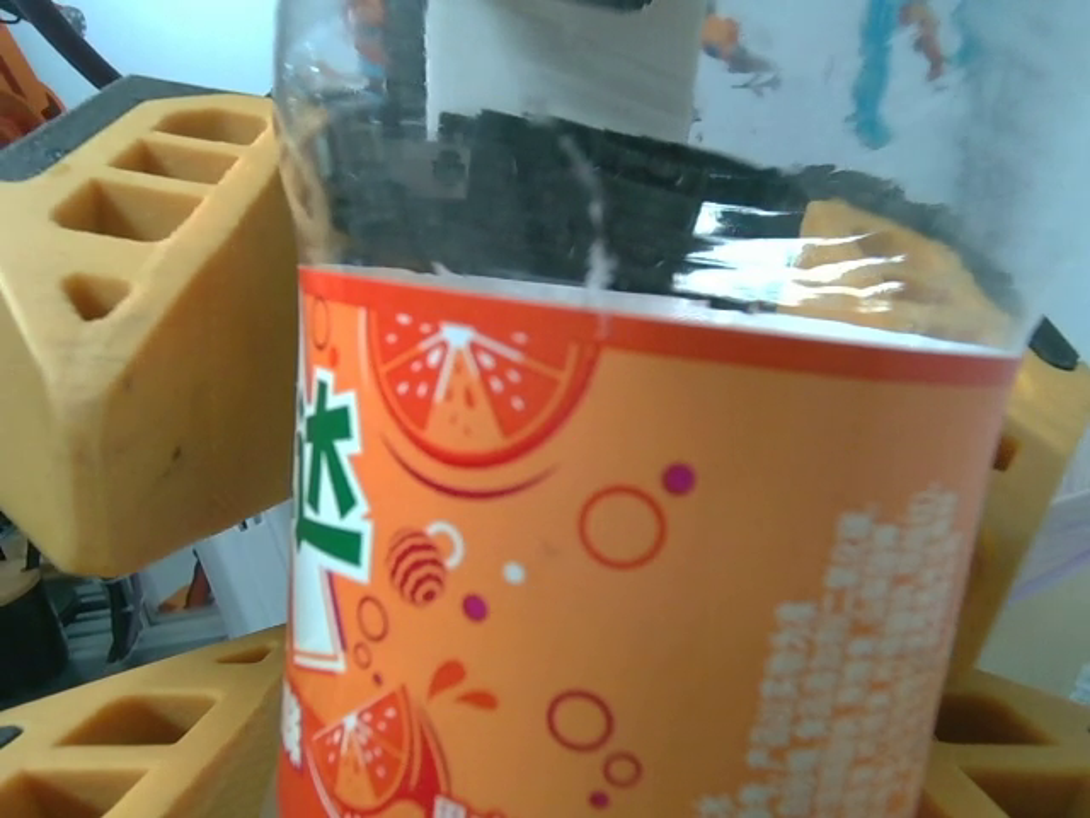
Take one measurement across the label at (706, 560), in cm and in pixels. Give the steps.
True size ≈ 5.3 cm
Edge pixels: (297, 543), (964, 572)
Apparent size = √((964 - 297)² + (572 - 543)²) = 668 px
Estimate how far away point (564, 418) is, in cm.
4.4
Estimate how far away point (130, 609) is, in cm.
74.5
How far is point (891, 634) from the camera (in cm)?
4.9
